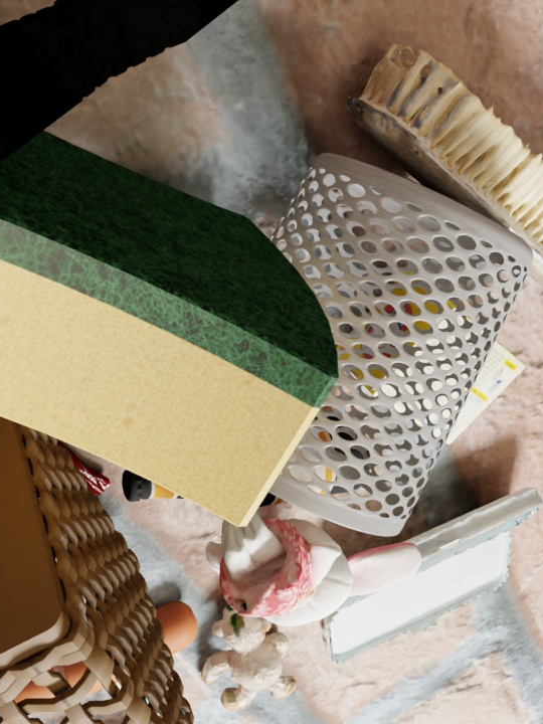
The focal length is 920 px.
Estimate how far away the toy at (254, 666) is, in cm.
79.5
